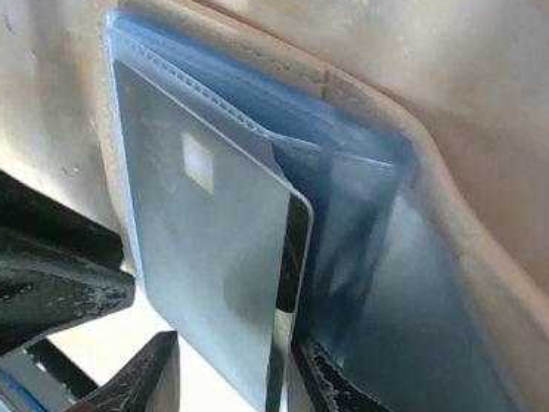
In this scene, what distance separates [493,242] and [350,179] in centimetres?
2.6

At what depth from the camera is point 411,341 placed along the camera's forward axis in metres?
0.120

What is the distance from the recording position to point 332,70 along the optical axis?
0.111 m

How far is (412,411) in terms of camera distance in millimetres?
128

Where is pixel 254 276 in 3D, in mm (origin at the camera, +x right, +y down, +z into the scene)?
(-4, 16, 138)

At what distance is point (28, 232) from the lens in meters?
0.172

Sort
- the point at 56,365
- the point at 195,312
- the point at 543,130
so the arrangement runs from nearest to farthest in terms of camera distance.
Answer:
the point at 543,130 < the point at 195,312 < the point at 56,365

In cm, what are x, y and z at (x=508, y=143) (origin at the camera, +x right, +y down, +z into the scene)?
(3.5, -0.9, 9.8)

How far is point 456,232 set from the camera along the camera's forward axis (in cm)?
10.4

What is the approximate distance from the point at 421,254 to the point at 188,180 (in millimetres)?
54

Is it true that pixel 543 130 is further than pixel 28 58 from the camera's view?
No

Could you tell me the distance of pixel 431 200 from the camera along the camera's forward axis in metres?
0.104

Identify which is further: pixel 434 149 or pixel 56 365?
pixel 56 365

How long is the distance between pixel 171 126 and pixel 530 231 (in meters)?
0.071

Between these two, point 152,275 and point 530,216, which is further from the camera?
point 152,275

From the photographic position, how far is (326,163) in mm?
110

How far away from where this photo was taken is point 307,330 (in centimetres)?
13.6

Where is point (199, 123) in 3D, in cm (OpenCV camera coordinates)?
(-1.5, -1.6, 12.5)

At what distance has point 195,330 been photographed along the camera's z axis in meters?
0.177

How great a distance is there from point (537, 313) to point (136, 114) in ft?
0.292

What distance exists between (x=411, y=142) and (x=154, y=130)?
5.8cm

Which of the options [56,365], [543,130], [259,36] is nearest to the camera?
[543,130]

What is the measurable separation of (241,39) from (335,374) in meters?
0.063
